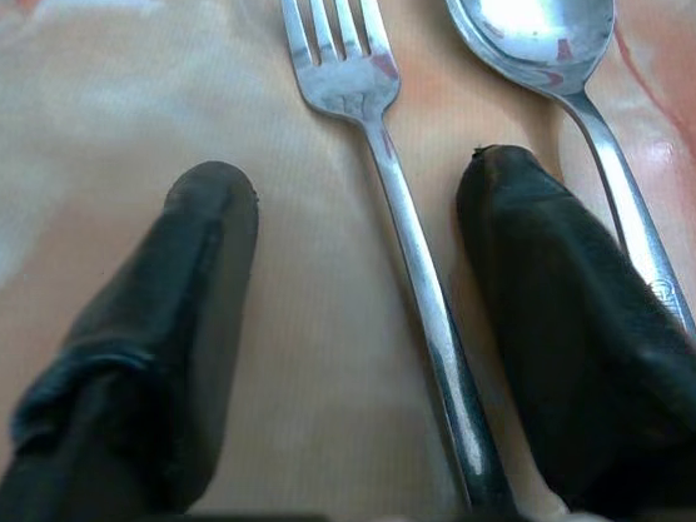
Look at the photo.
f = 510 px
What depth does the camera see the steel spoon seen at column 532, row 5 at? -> 11.6 cm
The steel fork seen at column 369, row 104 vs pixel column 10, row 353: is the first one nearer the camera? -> no
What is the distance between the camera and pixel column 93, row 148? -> 10.9 cm
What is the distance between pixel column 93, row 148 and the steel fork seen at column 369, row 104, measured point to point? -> 6.2 cm
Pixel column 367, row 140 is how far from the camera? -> 10.7 cm
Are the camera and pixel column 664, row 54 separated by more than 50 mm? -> yes
